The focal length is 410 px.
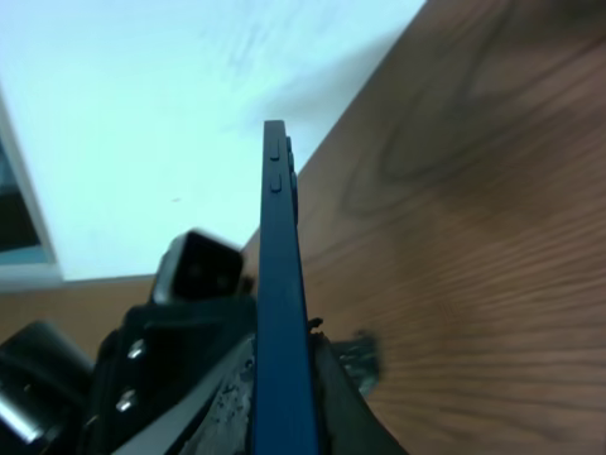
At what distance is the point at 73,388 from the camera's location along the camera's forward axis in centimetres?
21.8

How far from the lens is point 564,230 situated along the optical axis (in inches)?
10.54

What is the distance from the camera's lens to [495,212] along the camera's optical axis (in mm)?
312

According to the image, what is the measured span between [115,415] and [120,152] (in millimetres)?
373

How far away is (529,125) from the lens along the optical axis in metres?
0.287

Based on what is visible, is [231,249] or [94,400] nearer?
[94,400]

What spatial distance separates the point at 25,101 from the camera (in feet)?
1.160

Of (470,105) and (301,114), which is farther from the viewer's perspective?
(301,114)

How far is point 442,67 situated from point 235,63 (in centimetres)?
18.2

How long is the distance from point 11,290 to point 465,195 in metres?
0.826

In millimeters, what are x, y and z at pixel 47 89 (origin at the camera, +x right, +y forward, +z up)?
(-228, 347, 123)

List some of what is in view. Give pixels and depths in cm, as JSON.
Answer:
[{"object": "pale wall", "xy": [190, 114], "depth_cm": 42.4}, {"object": "phone", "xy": [282, 264], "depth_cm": 10.0}]

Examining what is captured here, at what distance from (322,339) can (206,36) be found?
1.049 ft

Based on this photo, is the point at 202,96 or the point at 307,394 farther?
the point at 202,96

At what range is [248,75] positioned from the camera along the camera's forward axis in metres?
0.391

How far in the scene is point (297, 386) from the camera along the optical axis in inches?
2.82

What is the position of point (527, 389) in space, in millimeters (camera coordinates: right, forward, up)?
(154, 293, -112)

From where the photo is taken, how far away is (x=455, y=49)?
1.112 feet
